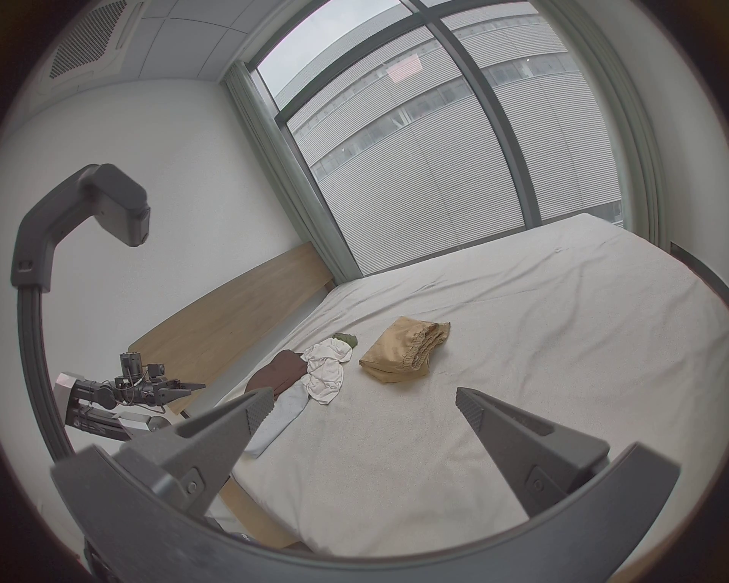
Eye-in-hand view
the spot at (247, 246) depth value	1.24 m
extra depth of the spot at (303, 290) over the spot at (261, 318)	0.31 m
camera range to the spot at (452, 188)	1.17 m
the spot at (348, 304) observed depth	1.22 m
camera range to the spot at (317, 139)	1.34 m
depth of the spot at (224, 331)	0.95 m
